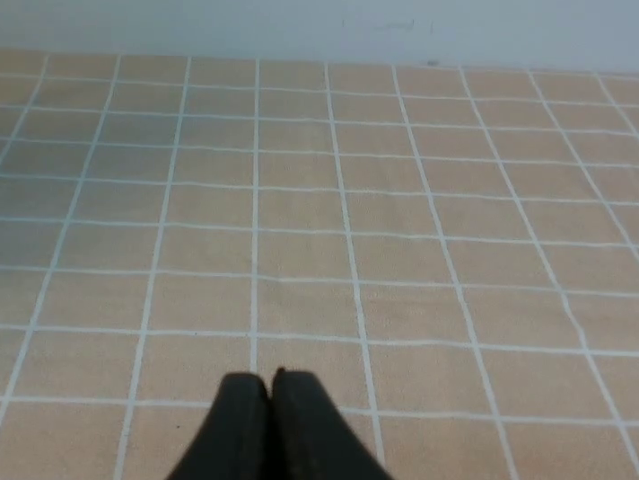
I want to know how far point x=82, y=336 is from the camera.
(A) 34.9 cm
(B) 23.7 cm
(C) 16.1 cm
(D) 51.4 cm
(A) 34.9 cm
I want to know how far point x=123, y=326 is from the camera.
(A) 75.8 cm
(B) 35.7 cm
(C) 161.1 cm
(B) 35.7 cm
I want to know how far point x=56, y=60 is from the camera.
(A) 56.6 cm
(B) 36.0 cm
(A) 56.6 cm
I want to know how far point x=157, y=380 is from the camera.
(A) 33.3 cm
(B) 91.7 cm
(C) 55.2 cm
(A) 33.3 cm
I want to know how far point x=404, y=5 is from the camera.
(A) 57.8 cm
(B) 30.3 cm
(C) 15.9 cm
(A) 57.8 cm
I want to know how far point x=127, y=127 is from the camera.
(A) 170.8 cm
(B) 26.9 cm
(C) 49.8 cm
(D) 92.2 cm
(C) 49.8 cm
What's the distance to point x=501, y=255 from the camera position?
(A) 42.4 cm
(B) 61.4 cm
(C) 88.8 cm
(A) 42.4 cm
